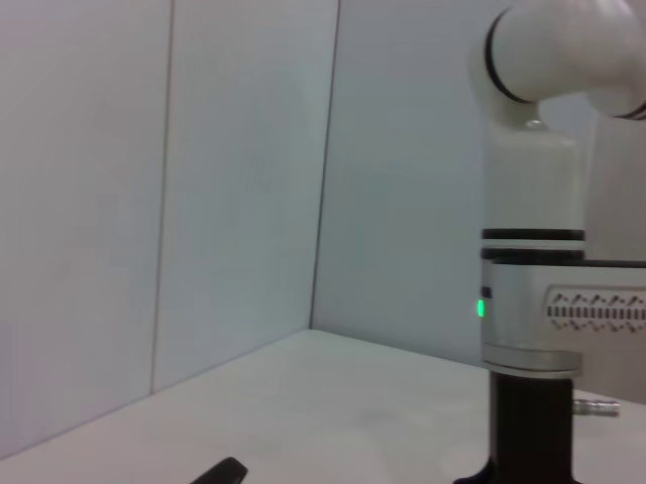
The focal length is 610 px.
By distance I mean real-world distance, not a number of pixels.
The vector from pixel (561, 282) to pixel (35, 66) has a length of 415 millimeters.
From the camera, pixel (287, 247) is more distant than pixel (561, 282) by 533 millimeters.
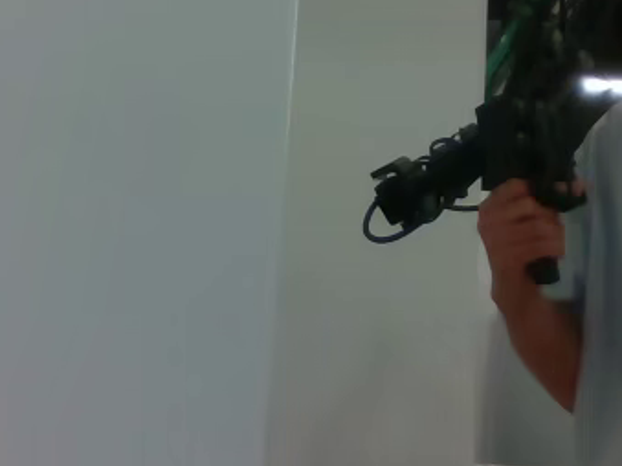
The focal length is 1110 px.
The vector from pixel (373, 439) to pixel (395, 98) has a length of 603 millimeters.
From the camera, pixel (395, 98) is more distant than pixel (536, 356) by 867 millimeters.
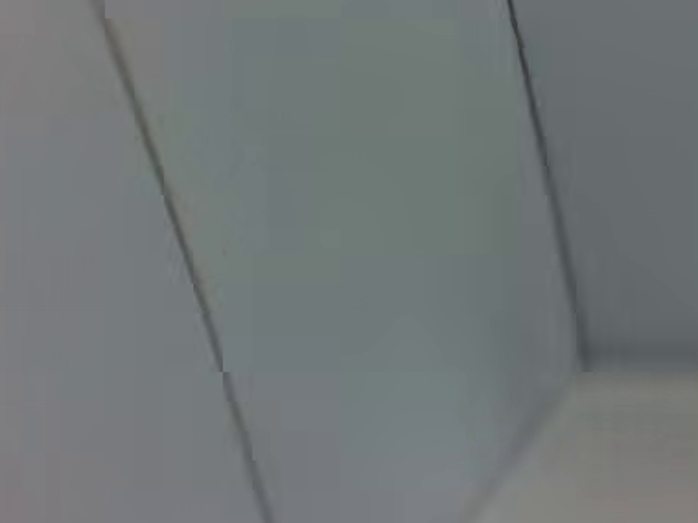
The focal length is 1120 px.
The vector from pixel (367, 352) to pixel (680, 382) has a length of 262 millimeters.
